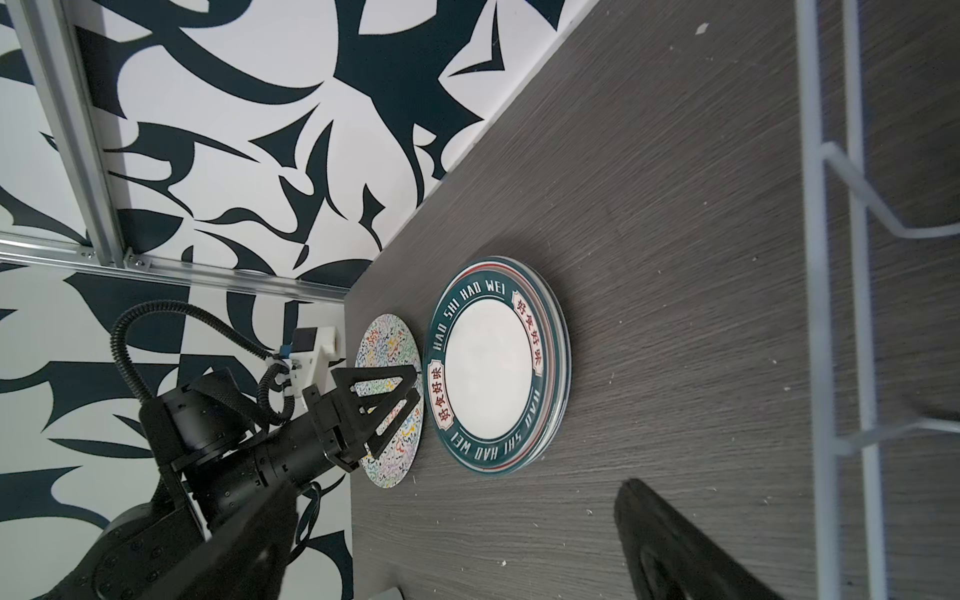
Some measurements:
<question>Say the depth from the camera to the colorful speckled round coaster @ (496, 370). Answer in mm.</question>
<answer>344 millimeters.</answer>
